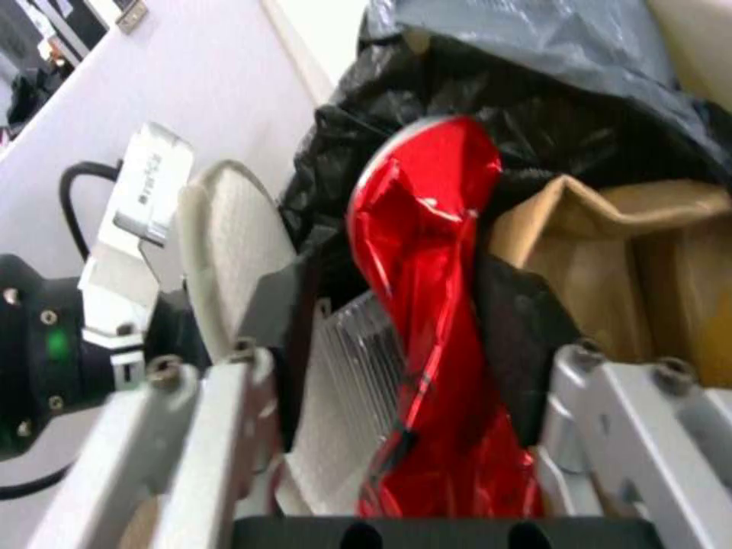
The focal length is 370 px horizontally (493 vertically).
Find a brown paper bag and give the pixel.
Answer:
[649,260]

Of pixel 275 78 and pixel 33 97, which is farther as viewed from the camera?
pixel 33 97

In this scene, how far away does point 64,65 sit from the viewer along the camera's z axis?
72.35 inches

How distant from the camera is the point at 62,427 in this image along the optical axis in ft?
1.88

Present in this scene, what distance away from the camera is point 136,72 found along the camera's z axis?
561 mm

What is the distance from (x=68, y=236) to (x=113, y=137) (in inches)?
4.94

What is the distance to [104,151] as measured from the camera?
0.55 m

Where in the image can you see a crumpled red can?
(420,229)

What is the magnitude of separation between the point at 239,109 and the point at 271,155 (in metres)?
0.09

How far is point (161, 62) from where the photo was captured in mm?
579

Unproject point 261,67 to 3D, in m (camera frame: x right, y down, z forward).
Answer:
(-0.191, -0.286, 0.682)

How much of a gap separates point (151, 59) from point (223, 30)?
12.4cm

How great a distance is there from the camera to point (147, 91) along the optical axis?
57.4 cm

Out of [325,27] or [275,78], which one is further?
[275,78]

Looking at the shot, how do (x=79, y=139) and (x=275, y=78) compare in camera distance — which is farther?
(x=275, y=78)

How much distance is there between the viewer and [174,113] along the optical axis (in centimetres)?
60.3

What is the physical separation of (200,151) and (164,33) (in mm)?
140

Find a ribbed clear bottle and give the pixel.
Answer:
(343, 366)

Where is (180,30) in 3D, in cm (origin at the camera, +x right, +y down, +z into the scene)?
(-29.3, -29.1, 58.8)

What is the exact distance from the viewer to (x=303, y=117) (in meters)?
0.76
